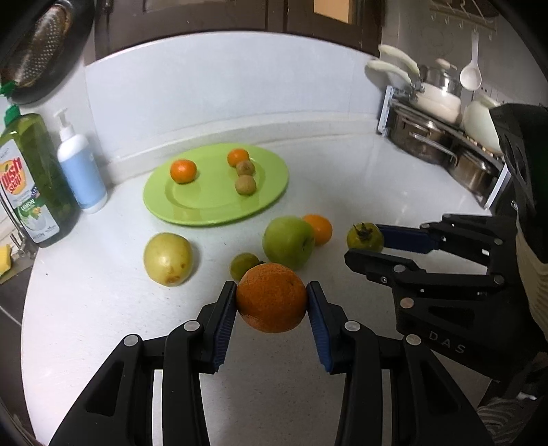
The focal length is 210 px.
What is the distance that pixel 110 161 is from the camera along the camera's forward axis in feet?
0.967

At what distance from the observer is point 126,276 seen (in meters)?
0.187

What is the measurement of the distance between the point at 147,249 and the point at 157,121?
275mm

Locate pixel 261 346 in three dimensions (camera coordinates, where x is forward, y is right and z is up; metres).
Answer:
(0.150, -0.008, -0.090)

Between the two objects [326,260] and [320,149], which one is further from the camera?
[320,149]

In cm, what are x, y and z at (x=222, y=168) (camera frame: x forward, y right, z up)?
(32.8, -8.1, 10.4)

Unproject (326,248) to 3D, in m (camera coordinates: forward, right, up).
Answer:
(0.224, 0.060, -0.017)

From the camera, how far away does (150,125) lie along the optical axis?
300 millimetres

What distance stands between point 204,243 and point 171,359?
0.177 m

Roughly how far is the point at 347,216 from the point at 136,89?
39.8 cm

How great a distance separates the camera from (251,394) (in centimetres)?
12.2

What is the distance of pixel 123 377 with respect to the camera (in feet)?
0.140

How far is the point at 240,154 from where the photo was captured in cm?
31.8

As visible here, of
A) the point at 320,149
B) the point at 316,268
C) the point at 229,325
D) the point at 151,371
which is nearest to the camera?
the point at 151,371

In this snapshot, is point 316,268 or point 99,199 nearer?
point 316,268

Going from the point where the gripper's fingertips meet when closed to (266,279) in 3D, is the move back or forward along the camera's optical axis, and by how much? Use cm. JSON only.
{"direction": "back", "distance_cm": 2.8}

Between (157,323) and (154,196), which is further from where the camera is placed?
(154,196)

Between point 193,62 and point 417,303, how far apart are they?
16.72 inches

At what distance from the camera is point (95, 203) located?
0.826 ft

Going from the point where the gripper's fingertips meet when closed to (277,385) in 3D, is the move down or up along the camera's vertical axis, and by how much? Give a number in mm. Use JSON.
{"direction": "down", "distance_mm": 80}

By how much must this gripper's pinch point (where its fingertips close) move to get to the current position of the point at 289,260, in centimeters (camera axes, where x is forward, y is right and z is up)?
(4.8, 1.5, 1.1)

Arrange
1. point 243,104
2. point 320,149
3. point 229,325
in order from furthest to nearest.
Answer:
point 320,149
point 243,104
point 229,325

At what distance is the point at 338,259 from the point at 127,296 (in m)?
0.225

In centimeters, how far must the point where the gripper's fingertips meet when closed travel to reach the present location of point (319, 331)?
5.4

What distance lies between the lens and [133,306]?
0.165 meters

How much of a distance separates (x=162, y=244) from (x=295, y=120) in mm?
394

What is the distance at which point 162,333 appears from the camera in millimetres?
151
